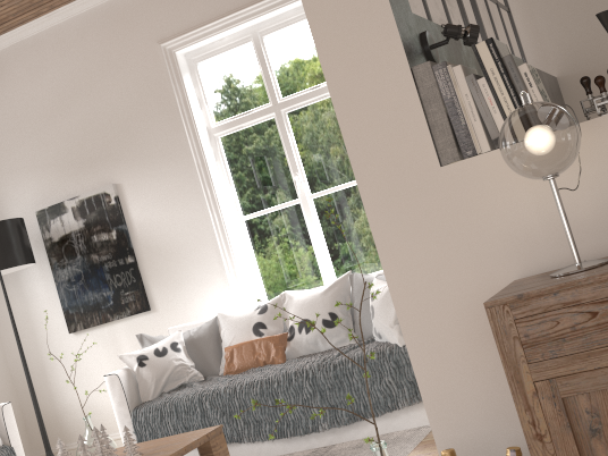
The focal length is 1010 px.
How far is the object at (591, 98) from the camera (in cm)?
255.5
